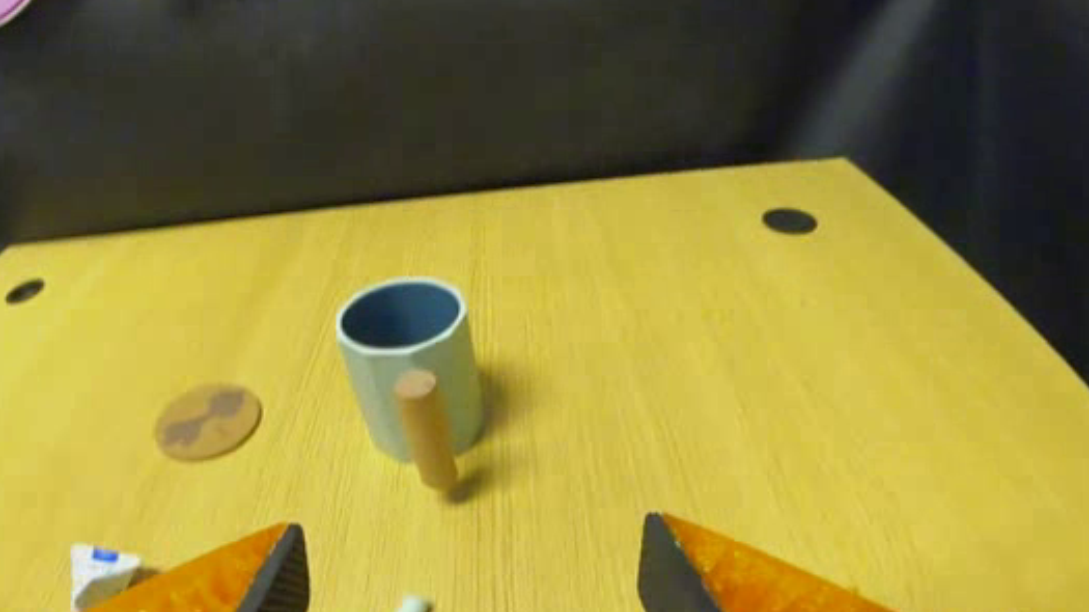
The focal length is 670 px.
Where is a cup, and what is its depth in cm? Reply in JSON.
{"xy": [399, 322], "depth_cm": 41.3}
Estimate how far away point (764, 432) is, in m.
0.356
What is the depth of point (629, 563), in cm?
29.3
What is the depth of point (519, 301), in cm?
52.9
